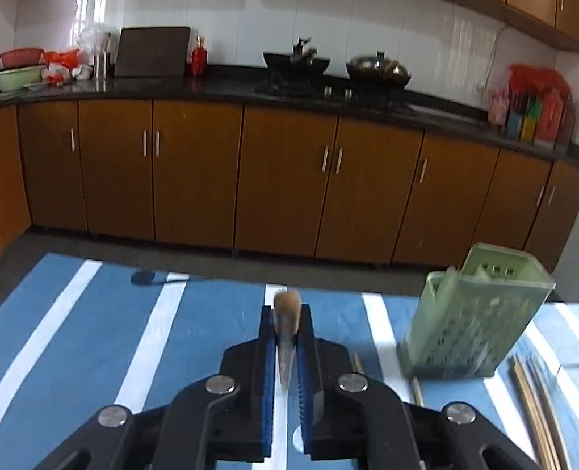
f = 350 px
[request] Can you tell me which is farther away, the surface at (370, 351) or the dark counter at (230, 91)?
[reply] the dark counter at (230, 91)
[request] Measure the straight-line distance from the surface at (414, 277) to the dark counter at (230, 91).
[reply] 1.21 m
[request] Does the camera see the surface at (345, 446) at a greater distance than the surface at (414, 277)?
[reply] no
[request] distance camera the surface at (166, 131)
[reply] 1.30 m
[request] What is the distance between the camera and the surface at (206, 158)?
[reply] 1.36 m
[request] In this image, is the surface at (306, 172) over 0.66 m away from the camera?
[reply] yes
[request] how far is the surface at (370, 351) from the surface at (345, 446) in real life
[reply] 0.33 m
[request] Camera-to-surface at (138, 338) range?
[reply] 0.33 m
